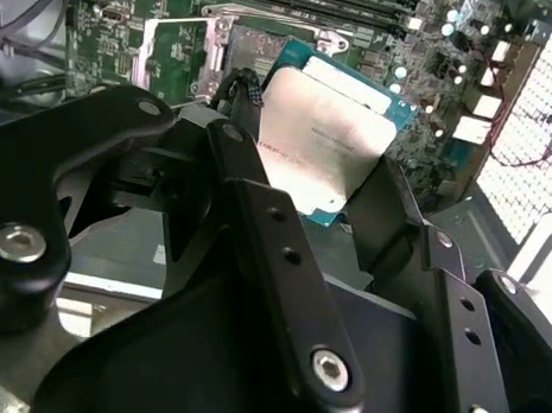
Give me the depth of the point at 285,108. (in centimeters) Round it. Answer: Roughly 14 cm from the viewpoint.
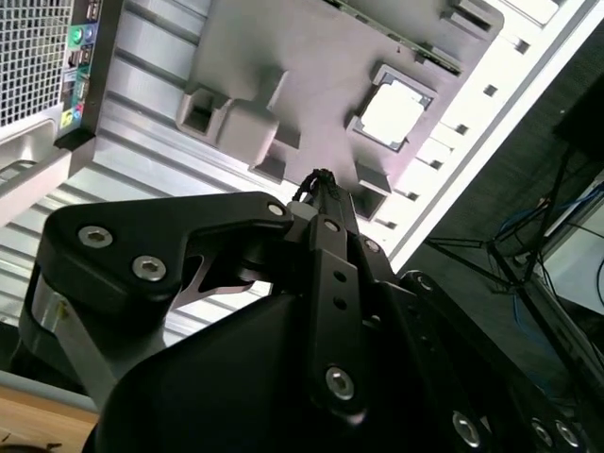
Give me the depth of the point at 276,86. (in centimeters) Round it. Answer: Roughly 28 cm from the viewpoint.
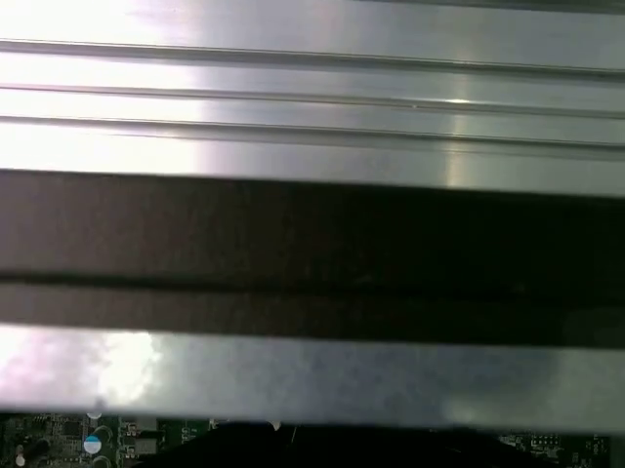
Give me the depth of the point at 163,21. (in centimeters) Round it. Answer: Roughly 19 cm from the viewpoint.
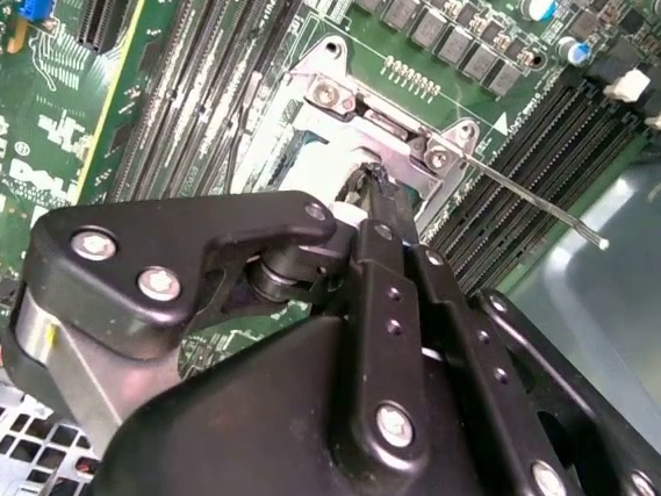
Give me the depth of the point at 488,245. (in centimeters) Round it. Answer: Roughly 19 cm from the viewpoint.
